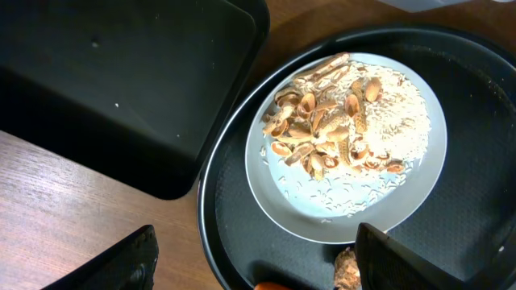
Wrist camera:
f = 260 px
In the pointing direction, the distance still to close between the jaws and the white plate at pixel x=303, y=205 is 15.4 centimetres.
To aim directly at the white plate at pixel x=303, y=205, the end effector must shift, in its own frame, down.
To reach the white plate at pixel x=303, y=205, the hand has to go right.
